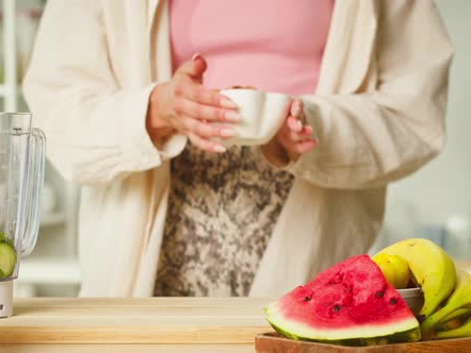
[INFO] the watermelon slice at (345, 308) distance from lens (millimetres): 1648
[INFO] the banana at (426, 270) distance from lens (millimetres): 1705
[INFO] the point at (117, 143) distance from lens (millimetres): 2362
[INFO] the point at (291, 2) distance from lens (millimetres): 2469
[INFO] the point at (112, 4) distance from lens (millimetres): 2507
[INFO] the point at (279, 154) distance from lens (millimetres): 2373
